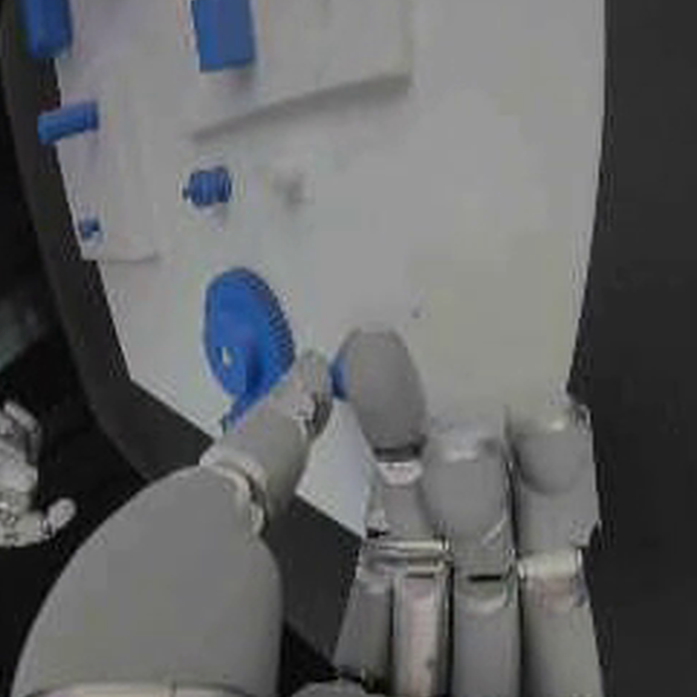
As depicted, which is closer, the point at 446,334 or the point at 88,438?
the point at 446,334

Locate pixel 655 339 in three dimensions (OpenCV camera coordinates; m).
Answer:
(0.083, -0.006, 0.092)

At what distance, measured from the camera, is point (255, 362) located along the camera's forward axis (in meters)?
0.19

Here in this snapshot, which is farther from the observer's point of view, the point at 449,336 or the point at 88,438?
the point at 88,438

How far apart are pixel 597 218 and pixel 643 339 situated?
0.095ft

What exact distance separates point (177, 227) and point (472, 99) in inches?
6.62

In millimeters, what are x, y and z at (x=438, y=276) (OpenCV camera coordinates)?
(28, -19, 127)

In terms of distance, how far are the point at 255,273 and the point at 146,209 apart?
0.310ft

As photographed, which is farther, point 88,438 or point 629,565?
point 88,438

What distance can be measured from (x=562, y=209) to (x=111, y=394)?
1.727 feet

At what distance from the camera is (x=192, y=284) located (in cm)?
22.3

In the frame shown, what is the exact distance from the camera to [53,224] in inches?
16.60

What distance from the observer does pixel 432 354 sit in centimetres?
13.8

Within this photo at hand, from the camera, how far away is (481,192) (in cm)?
10.9

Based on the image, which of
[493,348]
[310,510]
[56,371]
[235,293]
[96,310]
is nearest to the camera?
[493,348]

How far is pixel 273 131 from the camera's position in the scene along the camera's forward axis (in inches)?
5.84

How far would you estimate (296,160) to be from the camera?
146 millimetres

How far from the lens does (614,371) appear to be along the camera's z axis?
0.10m

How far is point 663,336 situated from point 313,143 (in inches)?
4.71

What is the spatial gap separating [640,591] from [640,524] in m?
0.03

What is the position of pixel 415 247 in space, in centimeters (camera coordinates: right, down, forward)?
(2.1, -2.6, 12.9)

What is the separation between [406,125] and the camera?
11.6 centimetres

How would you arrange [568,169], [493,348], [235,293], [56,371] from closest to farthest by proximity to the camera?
[568,169] < [493,348] < [235,293] < [56,371]
